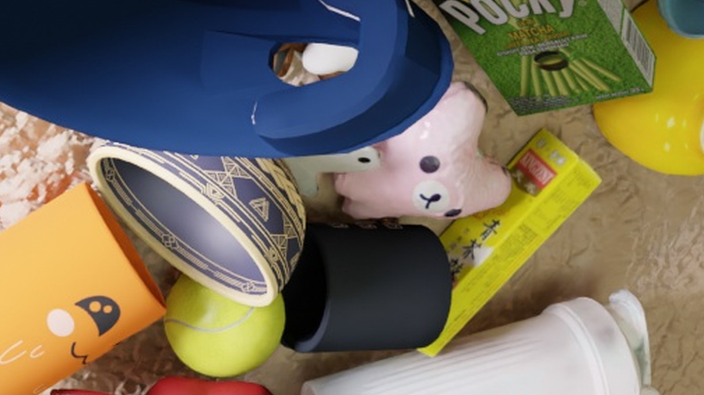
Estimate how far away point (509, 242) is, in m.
0.749
